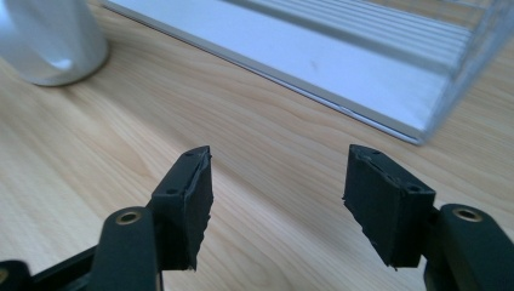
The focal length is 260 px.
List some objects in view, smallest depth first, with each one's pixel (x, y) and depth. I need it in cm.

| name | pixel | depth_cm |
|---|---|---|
| white mug | [49, 43] | 21.1 |
| white wire dish rack | [399, 68] | 21.9 |

